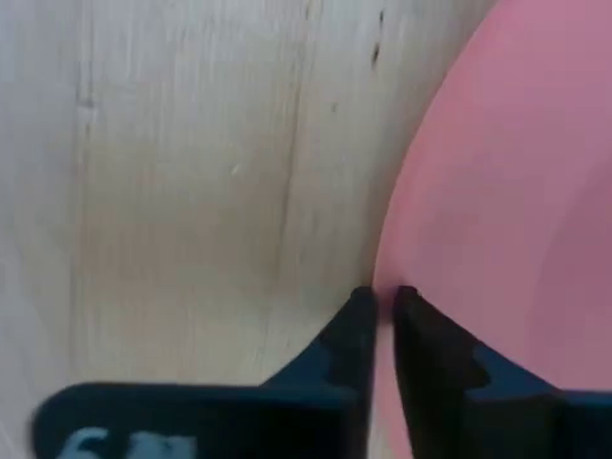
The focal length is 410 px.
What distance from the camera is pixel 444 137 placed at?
0.092m

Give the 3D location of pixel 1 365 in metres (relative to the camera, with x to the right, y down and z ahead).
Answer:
(-0.067, 0.030, 0.097)

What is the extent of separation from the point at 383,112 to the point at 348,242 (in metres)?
0.030

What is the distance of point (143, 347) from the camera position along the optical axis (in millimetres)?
99

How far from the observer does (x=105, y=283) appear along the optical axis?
9.3 centimetres

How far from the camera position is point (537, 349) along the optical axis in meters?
0.110

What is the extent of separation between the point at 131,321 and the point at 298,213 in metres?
0.045

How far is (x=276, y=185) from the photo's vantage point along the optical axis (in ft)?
0.295

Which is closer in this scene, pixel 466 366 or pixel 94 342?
pixel 466 366

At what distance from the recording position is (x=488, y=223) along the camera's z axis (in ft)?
0.325

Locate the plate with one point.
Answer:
[570, 205]

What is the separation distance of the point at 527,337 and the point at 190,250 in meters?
0.091

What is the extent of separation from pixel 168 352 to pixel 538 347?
0.098 m

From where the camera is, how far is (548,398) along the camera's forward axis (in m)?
0.036

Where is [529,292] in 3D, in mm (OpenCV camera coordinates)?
(60, 17, 105)

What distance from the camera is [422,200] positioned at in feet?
0.317

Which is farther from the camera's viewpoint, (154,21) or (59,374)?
(59,374)
